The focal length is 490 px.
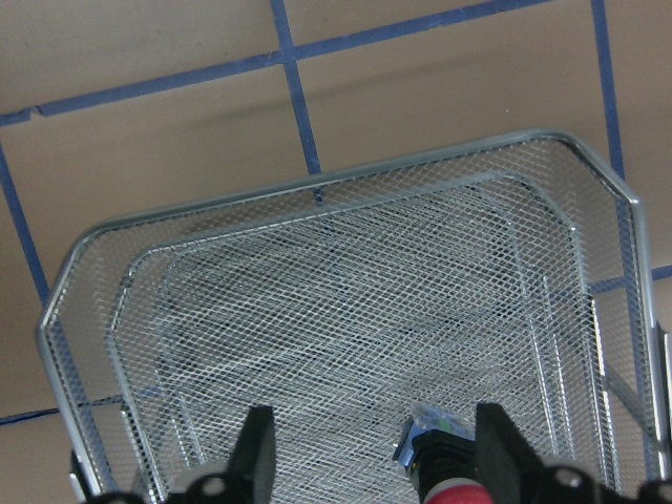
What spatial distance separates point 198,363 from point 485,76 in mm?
320

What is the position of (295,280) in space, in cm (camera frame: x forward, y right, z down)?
(38.7, -3.7, 2.6)

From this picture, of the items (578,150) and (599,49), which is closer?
(578,150)

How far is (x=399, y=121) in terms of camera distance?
0.38 meters

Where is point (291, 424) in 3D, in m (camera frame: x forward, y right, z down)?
(0.391, -0.041, 0.142)

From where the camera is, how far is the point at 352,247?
1.261ft

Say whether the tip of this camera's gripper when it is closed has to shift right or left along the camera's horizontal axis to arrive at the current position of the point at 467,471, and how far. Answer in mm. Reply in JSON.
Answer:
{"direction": "right", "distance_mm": 60}

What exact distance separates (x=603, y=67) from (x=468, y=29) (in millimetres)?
110

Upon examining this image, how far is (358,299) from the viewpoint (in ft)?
1.27

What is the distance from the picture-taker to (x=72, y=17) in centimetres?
36.1

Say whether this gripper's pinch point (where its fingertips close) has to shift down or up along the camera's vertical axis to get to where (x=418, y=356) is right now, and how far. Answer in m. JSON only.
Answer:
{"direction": "down", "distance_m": 0.027}

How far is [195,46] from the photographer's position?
0.37 metres

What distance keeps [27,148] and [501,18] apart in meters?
0.38

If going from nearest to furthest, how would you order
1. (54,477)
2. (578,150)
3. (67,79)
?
(578,150) < (67,79) < (54,477)

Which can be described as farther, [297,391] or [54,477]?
[54,477]

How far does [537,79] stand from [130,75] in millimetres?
313

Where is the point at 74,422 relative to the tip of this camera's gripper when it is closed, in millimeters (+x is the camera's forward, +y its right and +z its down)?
(85, -147, 28)

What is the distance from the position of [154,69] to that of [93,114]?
0.194 feet

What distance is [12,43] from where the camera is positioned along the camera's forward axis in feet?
1.19

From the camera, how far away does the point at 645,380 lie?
25.7 cm

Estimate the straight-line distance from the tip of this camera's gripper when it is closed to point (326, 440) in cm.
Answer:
25.4

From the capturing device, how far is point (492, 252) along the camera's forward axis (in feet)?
1.26

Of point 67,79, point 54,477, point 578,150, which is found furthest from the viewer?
point 54,477

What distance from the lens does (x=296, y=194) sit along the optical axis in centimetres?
38.0

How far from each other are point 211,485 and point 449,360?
312mm

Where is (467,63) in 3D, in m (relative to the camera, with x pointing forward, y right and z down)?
(0.373, 0.097, -0.142)

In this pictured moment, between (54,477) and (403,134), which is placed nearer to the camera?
(403,134)
